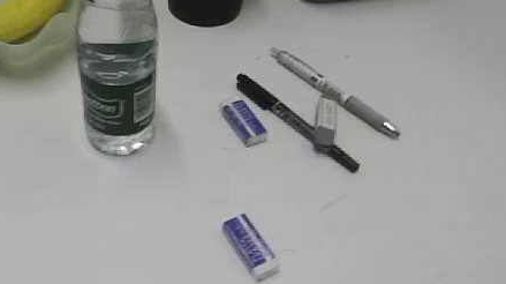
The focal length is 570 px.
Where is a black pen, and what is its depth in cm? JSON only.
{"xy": [247, 86], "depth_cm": 50.9}
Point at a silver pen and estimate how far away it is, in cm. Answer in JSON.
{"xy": [360, 109], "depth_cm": 49.8}
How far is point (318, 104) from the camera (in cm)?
49.6
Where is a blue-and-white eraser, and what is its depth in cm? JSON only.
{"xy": [239, 230], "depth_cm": 41.3}
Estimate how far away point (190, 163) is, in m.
0.464
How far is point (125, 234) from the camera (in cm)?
42.0
